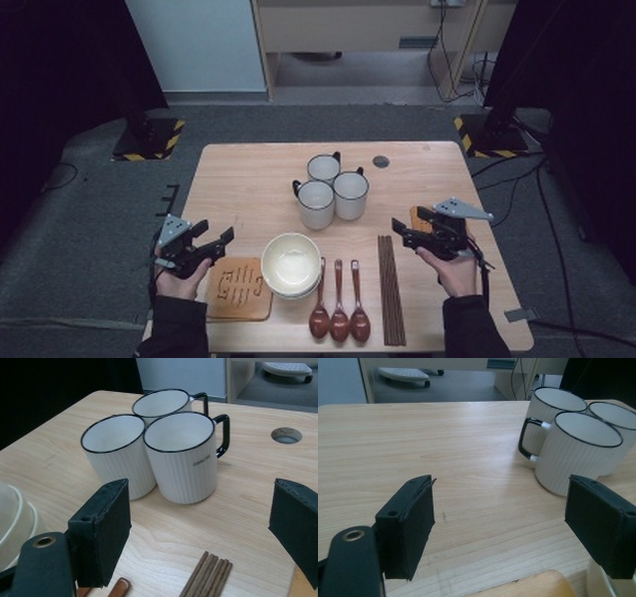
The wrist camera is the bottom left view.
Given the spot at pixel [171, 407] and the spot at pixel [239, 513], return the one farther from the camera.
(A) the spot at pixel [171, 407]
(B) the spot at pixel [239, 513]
(A) the spot at pixel [171, 407]
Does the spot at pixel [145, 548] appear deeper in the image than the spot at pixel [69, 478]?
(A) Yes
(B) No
(B) No
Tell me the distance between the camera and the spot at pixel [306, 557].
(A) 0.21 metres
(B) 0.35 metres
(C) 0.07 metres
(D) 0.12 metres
(C) 0.07 metres
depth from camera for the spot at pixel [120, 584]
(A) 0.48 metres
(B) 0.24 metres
(B) 0.24 metres
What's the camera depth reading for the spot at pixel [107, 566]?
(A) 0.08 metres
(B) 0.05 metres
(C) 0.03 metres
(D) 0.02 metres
(A) 0.08 metres
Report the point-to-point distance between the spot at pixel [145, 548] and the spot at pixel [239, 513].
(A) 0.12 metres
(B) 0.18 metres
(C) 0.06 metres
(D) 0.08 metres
(A) 0.12 metres
